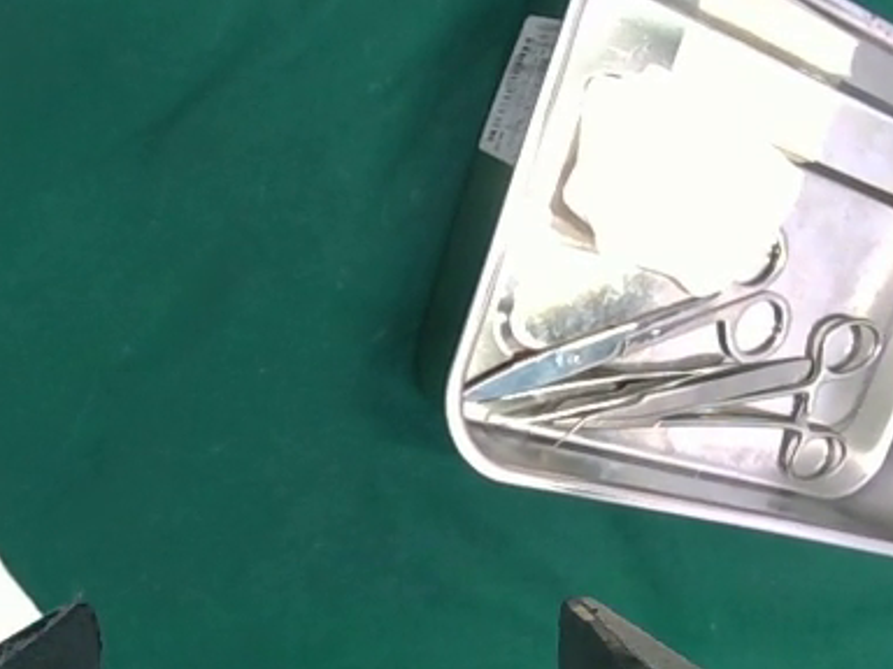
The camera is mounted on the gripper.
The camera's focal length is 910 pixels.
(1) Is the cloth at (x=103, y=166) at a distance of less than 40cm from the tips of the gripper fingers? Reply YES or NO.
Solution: YES
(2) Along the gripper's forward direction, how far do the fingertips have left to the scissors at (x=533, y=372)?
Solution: roughly 15cm
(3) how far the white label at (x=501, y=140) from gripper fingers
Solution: roughly 17cm
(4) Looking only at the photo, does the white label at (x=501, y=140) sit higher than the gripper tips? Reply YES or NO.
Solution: YES
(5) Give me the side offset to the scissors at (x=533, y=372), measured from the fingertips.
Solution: 6cm to the right
